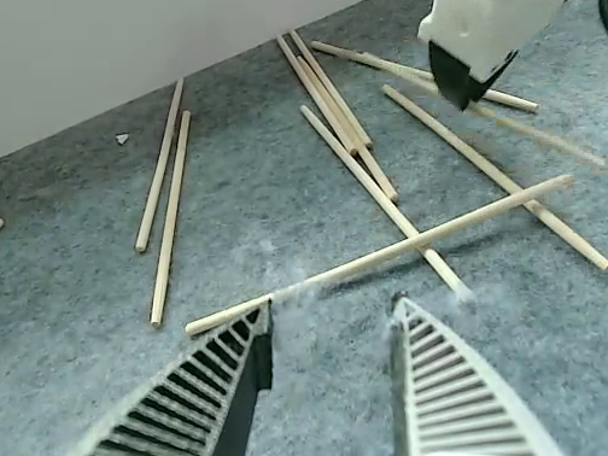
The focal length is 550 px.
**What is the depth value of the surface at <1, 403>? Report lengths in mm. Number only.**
268

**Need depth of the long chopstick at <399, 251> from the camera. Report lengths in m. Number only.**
0.279

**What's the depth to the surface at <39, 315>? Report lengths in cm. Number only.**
30.5

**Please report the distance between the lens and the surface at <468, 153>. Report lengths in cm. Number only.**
32.5

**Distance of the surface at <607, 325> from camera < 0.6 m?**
yes

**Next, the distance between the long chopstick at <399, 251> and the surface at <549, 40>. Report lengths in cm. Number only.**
22.1

